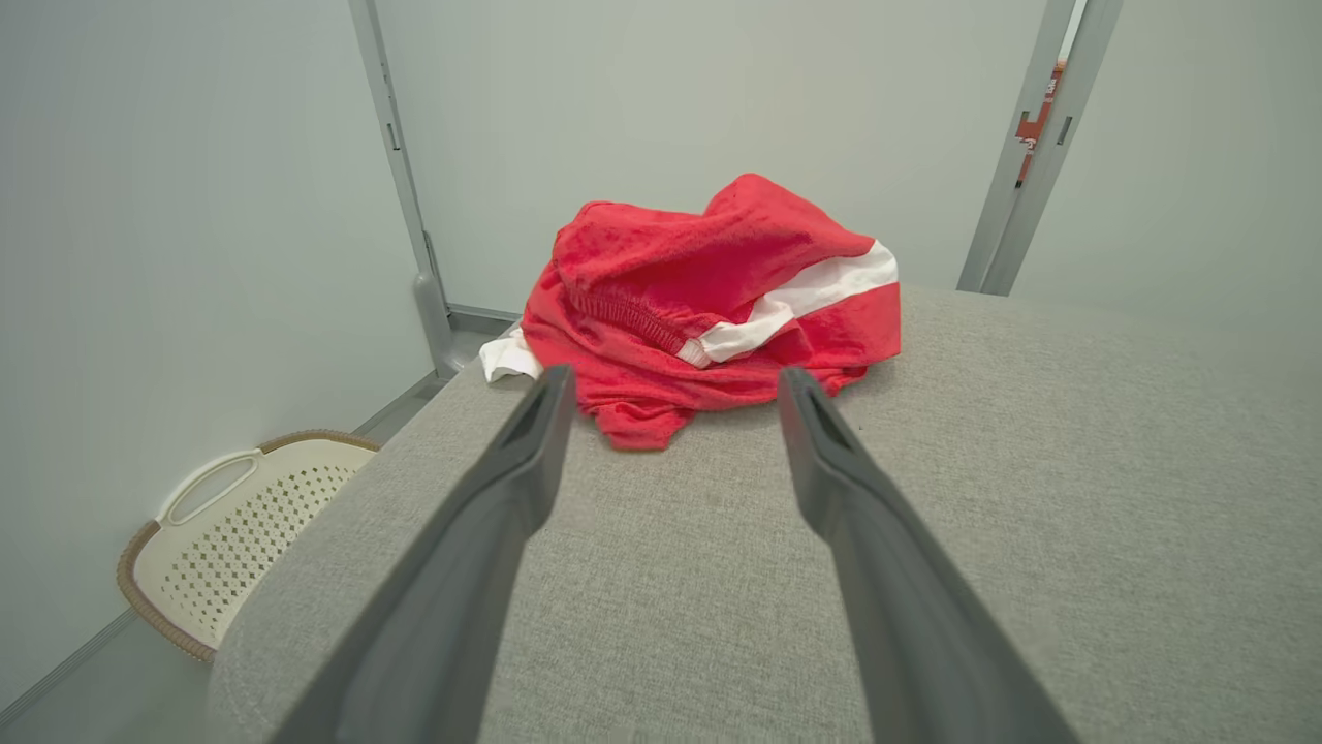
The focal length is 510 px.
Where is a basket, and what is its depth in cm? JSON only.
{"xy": [239, 527], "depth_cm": 56.7}
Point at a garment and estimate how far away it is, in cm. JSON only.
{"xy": [714, 300], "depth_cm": 30.3}
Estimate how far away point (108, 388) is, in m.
0.438
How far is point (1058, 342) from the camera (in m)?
0.386
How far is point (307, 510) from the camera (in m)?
0.635
